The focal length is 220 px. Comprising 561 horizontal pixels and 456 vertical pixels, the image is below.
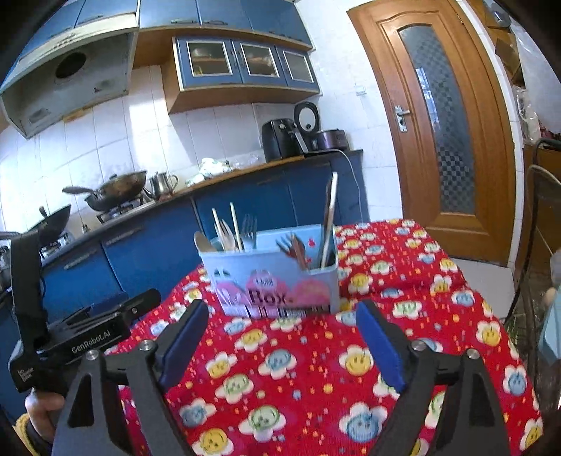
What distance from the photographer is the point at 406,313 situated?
224 millimetres

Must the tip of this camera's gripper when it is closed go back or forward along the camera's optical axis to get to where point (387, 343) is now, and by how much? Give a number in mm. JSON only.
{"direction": "back", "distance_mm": 58}

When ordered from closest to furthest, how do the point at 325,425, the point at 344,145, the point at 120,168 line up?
the point at 325,425 < the point at 120,168 < the point at 344,145

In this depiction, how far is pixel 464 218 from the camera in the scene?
99.9 centimetres

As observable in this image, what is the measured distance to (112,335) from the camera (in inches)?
4.07

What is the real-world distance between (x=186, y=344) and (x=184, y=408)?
0.17 metres

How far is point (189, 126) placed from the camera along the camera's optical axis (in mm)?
1114

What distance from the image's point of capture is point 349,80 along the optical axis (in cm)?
117.7

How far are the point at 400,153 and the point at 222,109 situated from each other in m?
1.23

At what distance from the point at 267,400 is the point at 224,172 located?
2.603 ft

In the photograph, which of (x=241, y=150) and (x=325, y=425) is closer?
(x=325, y=425)

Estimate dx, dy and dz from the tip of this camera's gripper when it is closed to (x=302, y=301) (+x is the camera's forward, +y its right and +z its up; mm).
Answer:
(148, 26, -40)

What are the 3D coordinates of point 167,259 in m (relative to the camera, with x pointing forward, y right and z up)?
(0.701, -0.412, -0.058)

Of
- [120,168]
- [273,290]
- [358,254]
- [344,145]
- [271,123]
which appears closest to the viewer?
[273,290]

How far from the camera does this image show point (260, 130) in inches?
56.55

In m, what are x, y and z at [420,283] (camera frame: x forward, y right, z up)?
(0.278, 0.216, -0.061)

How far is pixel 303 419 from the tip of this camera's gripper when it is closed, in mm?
119

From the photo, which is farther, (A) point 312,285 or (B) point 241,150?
(B) point 241,150

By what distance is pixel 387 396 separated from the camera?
0.446 ft

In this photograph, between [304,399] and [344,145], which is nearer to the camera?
[304,399]

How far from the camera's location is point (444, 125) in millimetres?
864

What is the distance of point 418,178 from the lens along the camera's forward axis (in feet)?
3.77

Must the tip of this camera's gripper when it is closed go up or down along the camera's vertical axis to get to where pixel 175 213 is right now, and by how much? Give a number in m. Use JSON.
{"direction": "up", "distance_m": 0.145}

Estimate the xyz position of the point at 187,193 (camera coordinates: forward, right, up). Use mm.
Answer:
(710, -338, 181)

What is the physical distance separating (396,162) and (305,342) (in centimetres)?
143.9

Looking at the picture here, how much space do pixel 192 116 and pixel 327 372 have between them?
145.4 centimetres

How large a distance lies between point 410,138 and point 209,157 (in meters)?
1.30
